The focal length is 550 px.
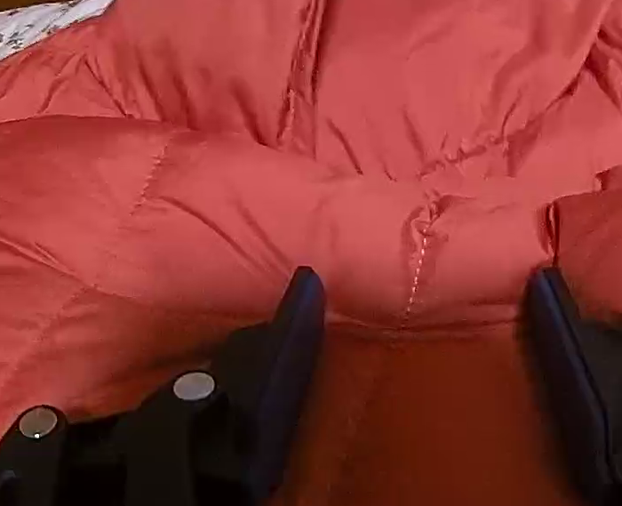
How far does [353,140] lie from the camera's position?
0.149 meters

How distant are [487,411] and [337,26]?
0.411 feet

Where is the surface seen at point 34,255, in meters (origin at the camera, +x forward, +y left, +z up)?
(0.135, 0.075, -0.004)

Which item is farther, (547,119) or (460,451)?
(547,119)

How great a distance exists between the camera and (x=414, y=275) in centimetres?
12.3

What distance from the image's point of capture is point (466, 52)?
0.156m

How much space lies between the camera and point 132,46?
17.9cm

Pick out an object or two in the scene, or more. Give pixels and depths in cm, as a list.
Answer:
- jacket (426,56): 15.6 cm

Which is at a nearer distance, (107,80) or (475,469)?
(475,469)

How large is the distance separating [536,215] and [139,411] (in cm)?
9.8

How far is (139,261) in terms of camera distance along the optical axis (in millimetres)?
137

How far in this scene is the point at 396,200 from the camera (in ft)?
0.440

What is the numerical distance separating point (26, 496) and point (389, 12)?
0.533ft

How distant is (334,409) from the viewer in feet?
0.317

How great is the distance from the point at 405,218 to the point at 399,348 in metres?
0.035

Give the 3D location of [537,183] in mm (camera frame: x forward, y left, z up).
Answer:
(132, -58, 17)

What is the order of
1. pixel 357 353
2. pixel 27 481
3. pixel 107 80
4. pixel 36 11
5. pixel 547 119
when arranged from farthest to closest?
pixel 36 11 > pixel 107 80 > pixel 547 119 > pixel 357 353 > pixel 27 481

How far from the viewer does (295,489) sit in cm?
8.2
